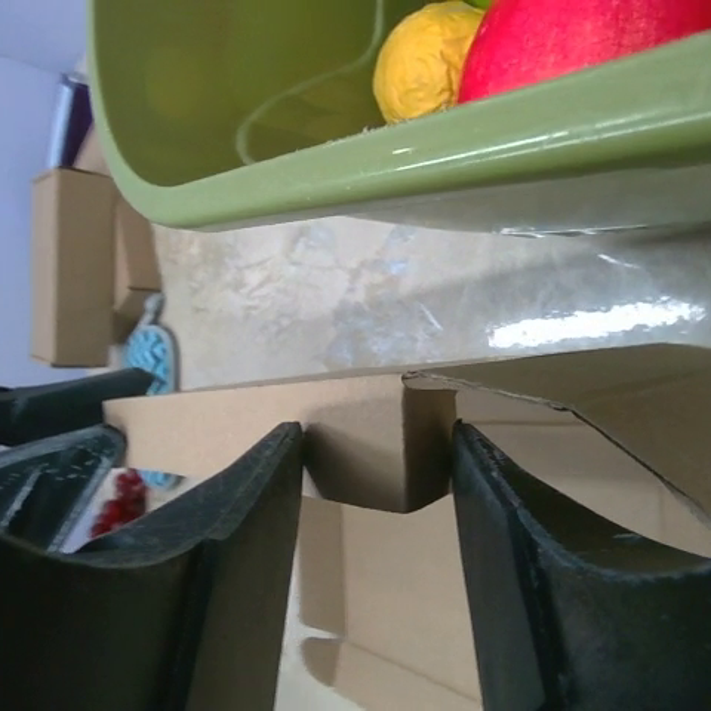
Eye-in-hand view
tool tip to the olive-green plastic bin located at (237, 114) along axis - 4.1 in
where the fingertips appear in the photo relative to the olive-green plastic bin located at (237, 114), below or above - below
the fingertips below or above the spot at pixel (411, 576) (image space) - above
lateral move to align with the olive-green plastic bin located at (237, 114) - left 1.8 in
